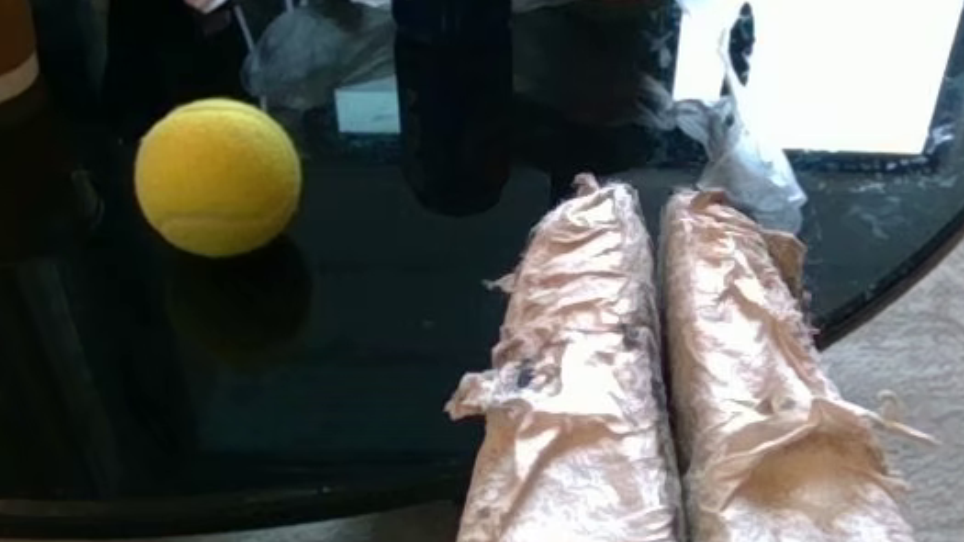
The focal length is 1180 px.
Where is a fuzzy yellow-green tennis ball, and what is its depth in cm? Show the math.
Pixel: (213, 158)
Endpoints: (134, 177), (300, 177)
Size in the image = 300 − 134 = 166 px
Actual size ≈ 6.7 cm
Distance from the camera = focal length × actual size ÷ size in the image = 1180 × 6.7 ÷ 166 = 47.6 cm
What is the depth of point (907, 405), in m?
1.042
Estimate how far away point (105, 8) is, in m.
0.671
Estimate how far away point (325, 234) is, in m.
0.528
